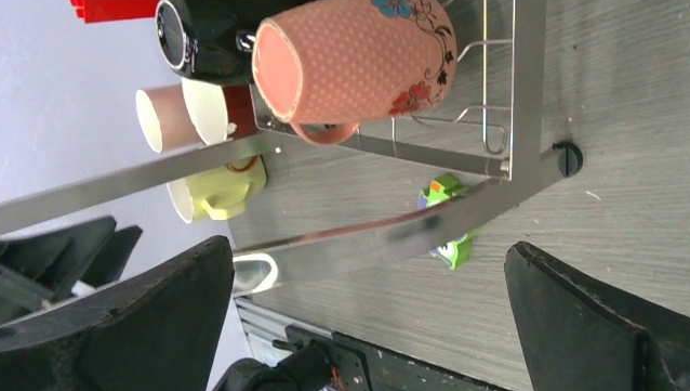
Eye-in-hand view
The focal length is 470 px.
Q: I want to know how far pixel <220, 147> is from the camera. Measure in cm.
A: 42.0 cm
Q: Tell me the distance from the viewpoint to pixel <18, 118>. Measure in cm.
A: 73.8 cm
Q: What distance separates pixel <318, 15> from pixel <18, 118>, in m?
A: 0.687 m
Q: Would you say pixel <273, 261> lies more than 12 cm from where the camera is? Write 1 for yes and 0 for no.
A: 1
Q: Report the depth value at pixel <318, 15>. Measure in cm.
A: 24.7 cm
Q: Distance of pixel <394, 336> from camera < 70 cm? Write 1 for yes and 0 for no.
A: 1
